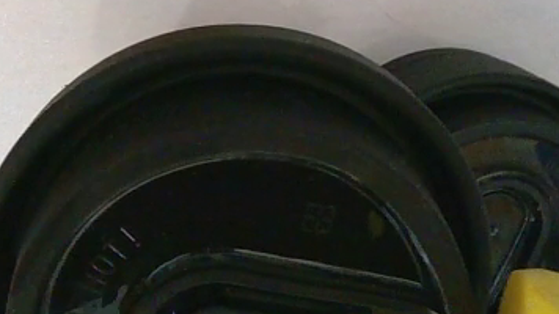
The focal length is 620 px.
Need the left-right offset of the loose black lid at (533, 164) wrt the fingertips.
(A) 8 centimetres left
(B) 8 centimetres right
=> (B) 8 centimetres right
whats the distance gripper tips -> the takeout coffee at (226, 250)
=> 1 centimetre
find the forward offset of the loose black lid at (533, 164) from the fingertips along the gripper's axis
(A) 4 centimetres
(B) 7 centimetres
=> (B) 7 centimetres
